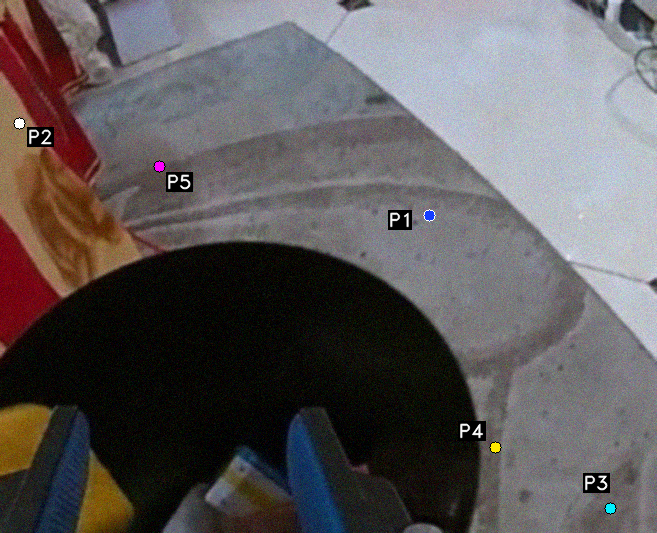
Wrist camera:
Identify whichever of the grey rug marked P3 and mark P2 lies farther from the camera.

The farther one is the grey rug marked P3.

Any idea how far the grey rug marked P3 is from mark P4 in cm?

I'd say 16.9 cm.

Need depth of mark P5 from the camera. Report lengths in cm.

Mark P5 sits about 110.0 cm away.

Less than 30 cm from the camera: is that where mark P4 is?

Nope

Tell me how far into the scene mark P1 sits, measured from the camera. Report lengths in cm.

The camera is 96.0 cm from mark P1.

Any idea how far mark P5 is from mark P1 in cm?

Straight line: 51.5 cm.

